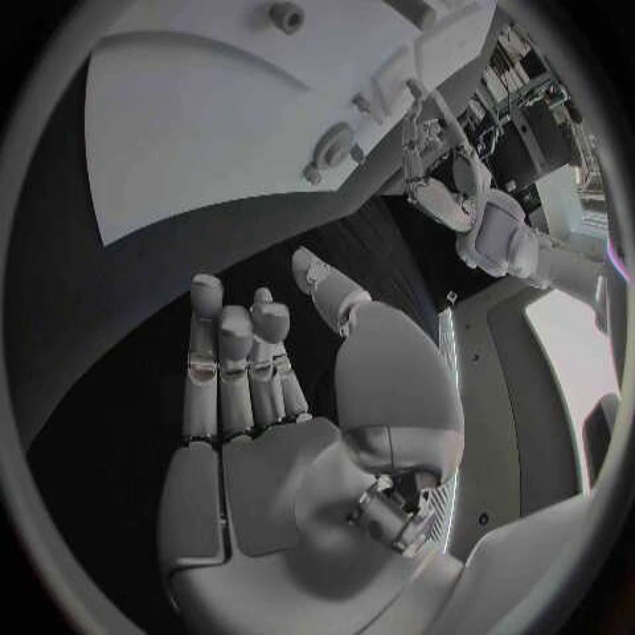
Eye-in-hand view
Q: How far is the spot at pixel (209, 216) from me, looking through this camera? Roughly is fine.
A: About 0.16 metres
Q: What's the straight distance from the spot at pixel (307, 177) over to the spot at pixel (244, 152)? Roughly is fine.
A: About 0.11 metres
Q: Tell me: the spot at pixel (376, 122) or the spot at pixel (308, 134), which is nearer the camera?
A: The spot at pixel (308, 134)
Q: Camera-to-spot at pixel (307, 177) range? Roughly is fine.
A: About 0.21 metres
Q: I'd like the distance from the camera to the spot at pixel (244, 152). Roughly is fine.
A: About 0.12 metres
